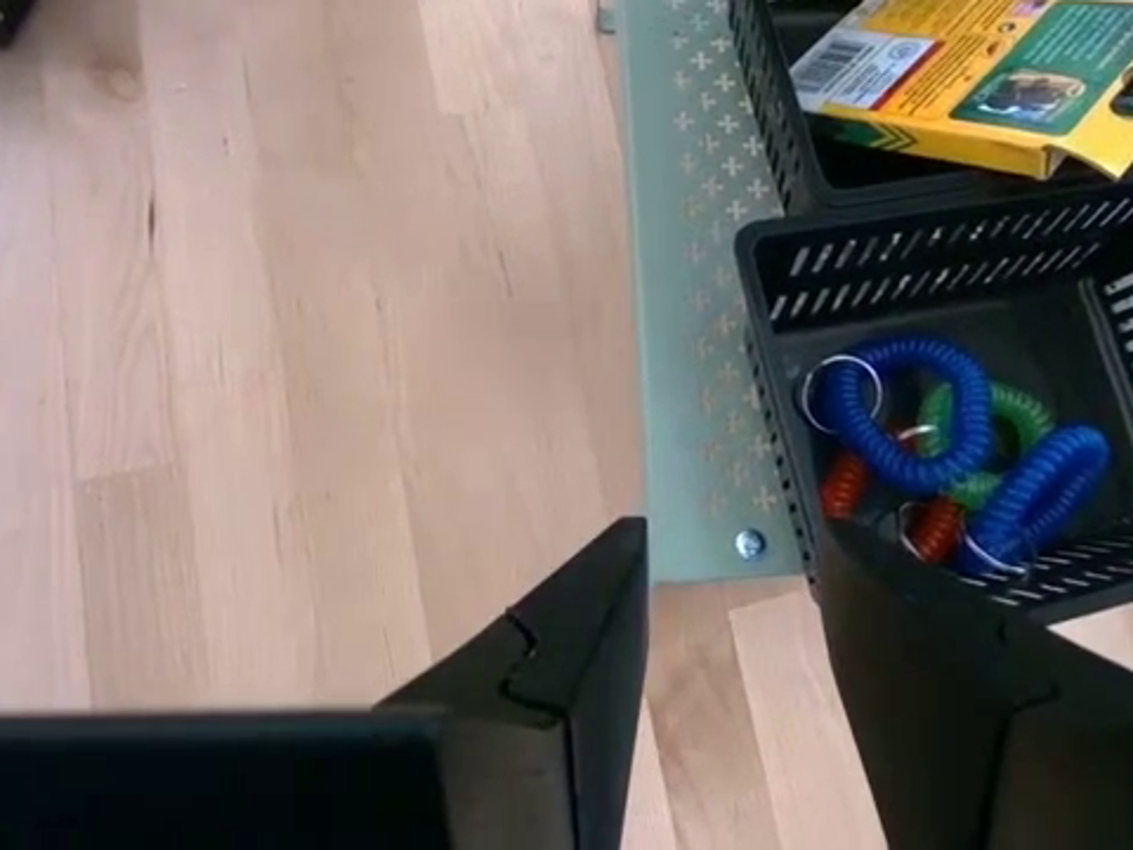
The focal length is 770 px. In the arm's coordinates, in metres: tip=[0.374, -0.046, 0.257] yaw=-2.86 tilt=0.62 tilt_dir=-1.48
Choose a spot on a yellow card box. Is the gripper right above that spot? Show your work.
Yellow card box: pixel (990, 83)
Going straight down, the gripper lands at: (618, 597)
Error right in the picture ≈ 0.089 m
Error up in the picture ≈ 0.139 m
Picture right, in the arm's axes = (cos(yaw), sin(yaw)) = (cos(-2.86), sin(-2.86)) = (-0.961, -0.278)
Picture up, in the arm's axes = (-sin(yaw), cos(yaw)) = (0.278, -0.961)
Move = error right × picture right + error up × picture up = 0.089 × (-0.961, -0.278) + 0.139 × (0.278, -0.961) = (-0.047, -0.158) m
Goal = tip + move = (0.374, -0.046) + (-0.047, -0.158) = (0.327, -0.204) m
Distance to move = √((-0.047)² + (-0.158)²) = 0.165 m
Lined up (within 0.02 m)? 0.165 ≥ 0.02, so no
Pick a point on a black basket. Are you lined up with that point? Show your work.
Black basket: pixel (1094, 282)
Going straight down, the gripper lands at: (618, 597)
Error right in the picture ≈ 0.152 m
Error up in the picture ≈ 0.104 m
Picture right, in the arm's axes = (cos(yaw), sin(yaw)) = (cos(-2.86), sin(-2.86)) = (-0.961, -0.278)
Picture up, in the arm's axes = (-sin(yaw), cos(yaw)) = (0.278, -0.961)
Move = error right × picture right + error up × picture up = 0.152 × (-0.961, -0.278) + 0.104 × (0.278, -0.961) = (-0.117, -0.142) m
Goal = tip + move = (0.374, -0.046) + (-0.117, -0.142) = (0.257, -0.188) m
Distance to move = √((-0.117)² + (-0.142)²) = 0.184 m
Lined up (within 0.02 m)? 0.184 ≥ 0.02, so no
